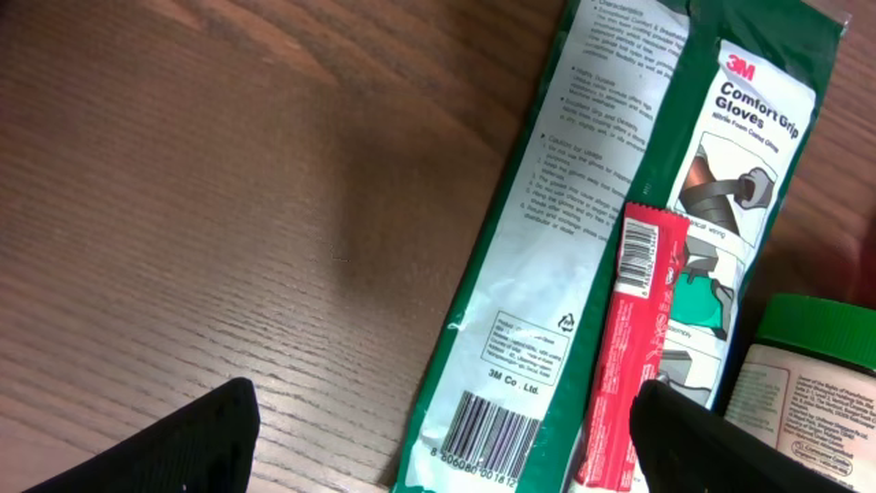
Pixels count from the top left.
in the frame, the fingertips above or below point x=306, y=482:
above
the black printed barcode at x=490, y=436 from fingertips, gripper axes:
2.2 centimeters right, 8.5 centimeters down, 6.5 centimeters forward
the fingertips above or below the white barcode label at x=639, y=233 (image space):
below
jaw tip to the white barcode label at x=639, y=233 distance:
13.8 centimeters
